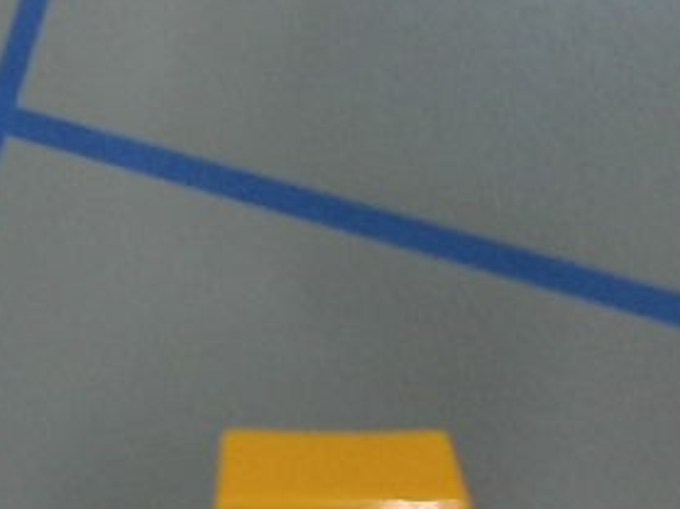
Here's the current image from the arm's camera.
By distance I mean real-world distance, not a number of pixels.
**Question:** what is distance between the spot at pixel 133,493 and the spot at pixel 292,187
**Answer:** 11.1 cm

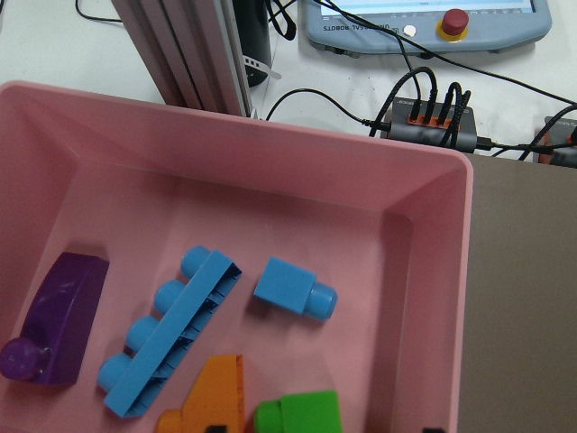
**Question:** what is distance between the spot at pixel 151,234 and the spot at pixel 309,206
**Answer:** 13.7 cm

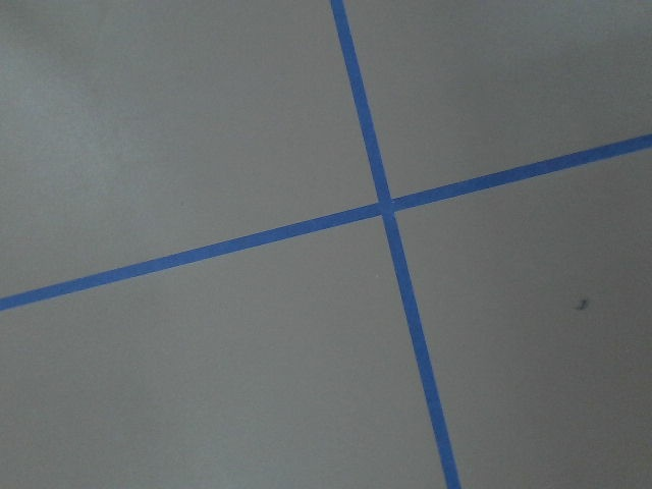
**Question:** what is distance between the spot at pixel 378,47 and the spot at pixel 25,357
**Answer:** 38.0 cm

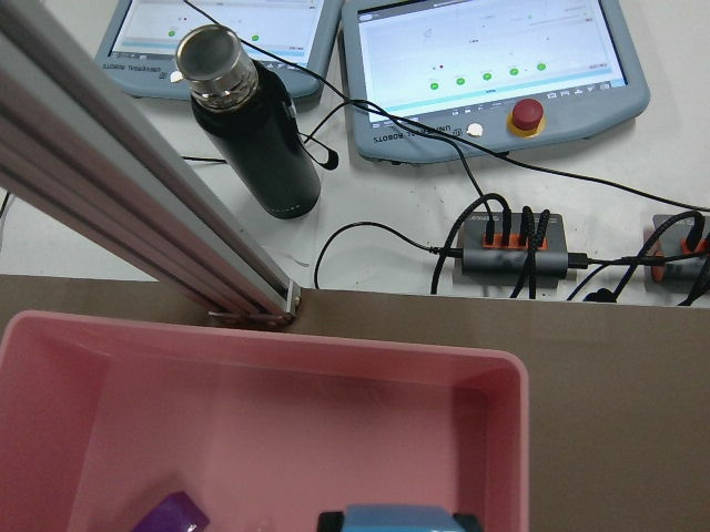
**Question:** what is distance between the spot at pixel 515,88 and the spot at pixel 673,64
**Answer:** 18.2 cm

